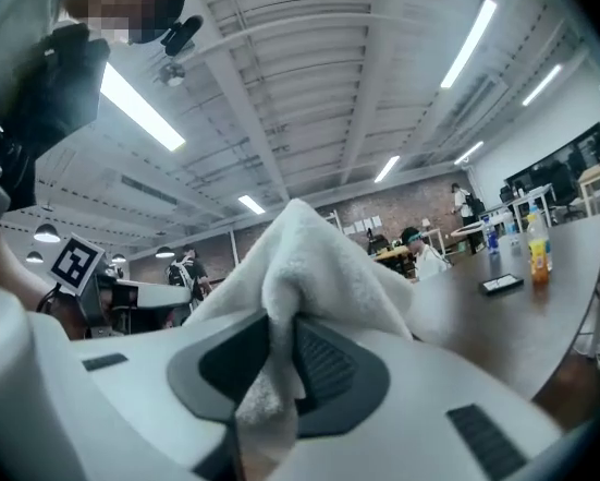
Quick one: how much further out is the spot at (x=322, y=133) than the spot at (x=169, y=157)?
(a) 0.31 metres
(b) 0.64 metres
(c) 0.15 metres
(d) 0.07 metres
-> b
Depth reading at the spot at (x=265, y=105)?
(a) 1.67 metres
(b) 2.92 metres
-> a
3.6 metres — is the spot at (x=355, y=85) closer than that to the camera?
(a) Yes
(b) No
-> a
